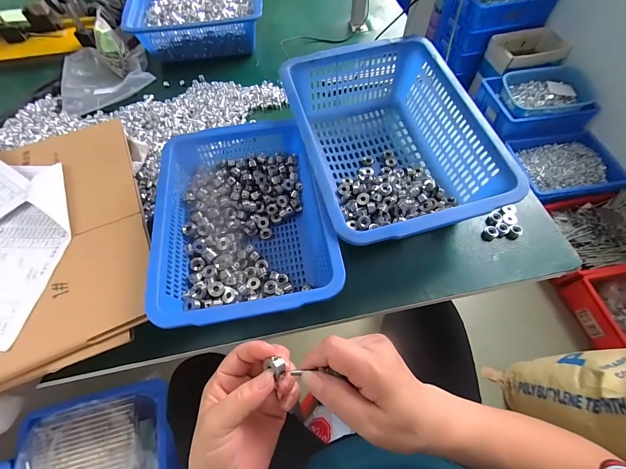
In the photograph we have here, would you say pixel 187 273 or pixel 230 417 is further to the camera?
pixel 187 273

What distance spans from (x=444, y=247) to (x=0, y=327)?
59.2 cm

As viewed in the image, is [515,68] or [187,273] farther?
[515,68]

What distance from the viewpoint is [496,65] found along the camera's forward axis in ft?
4.944

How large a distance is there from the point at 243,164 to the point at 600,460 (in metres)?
0.546

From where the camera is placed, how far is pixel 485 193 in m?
0.443

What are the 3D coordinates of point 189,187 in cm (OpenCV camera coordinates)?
(-19.3, -7.3, 46.1)

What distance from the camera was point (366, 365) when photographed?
22.4 cm

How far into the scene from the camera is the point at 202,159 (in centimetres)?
49.7

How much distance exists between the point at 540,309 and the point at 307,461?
109.8 cm

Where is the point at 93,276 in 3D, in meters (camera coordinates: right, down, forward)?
(-0.284, 0.055, 0.382)

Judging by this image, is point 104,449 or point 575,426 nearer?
point 104,449

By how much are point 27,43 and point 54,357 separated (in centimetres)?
86.3

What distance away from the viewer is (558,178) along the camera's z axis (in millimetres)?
1307

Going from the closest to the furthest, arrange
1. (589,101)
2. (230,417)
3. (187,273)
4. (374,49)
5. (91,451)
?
(230,417), (187,273), (374,49), (91,451), (589,101)

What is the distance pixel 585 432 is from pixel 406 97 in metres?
0.943

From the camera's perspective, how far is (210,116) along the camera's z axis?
60.5 centimetres

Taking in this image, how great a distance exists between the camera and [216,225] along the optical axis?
44.9cm

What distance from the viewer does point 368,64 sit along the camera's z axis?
53.4 centimetres

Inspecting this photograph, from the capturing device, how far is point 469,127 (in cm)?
45.6

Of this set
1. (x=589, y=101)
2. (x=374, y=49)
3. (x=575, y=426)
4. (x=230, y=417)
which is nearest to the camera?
(x=230, y=417)

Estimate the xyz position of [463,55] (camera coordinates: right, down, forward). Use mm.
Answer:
(792, -945, 1558)

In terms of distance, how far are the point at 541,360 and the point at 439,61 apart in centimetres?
95.9
